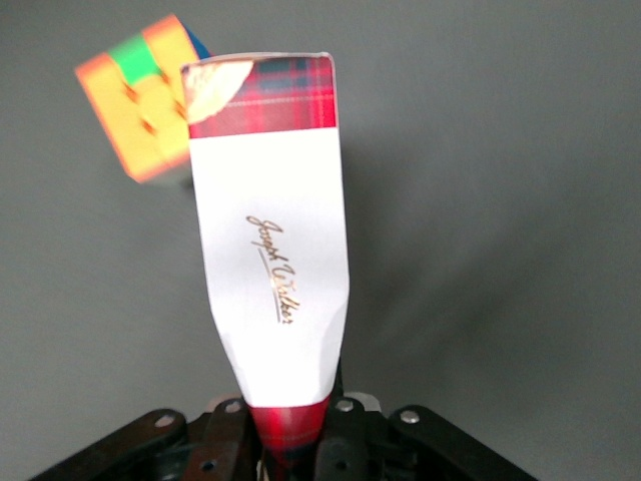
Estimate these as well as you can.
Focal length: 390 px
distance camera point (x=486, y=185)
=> 8.7 inches
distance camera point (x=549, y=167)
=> 8.5 inches
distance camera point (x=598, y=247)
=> 8.6 inches
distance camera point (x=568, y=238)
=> 8.7 inches
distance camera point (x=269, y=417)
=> 4.1 inches
